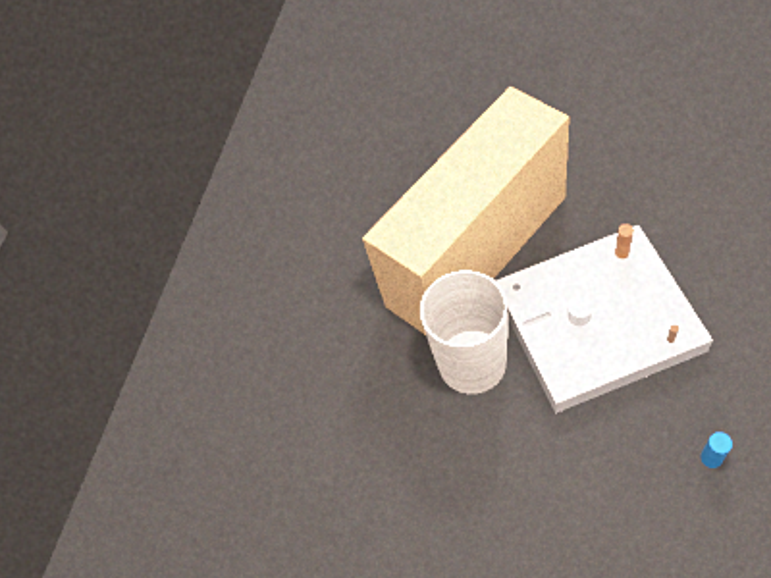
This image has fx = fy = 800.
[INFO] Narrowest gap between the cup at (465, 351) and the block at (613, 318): 0.6 inches
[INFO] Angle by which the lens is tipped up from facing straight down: 32°
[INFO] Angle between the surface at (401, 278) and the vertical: 0°
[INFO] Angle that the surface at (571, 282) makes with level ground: 0°
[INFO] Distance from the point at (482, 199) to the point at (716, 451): 11.2 inches
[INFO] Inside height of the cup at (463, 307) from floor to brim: 4.0 inches
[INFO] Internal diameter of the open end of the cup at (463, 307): 2.7 inches
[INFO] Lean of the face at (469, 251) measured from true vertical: 0°
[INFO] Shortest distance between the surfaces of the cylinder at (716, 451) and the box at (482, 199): 9.9 inches
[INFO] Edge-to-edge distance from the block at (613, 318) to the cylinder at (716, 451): 3.2 inches
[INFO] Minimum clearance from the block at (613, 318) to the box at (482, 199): 0.4 inches
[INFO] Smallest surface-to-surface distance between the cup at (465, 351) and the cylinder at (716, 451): 7.2 inches
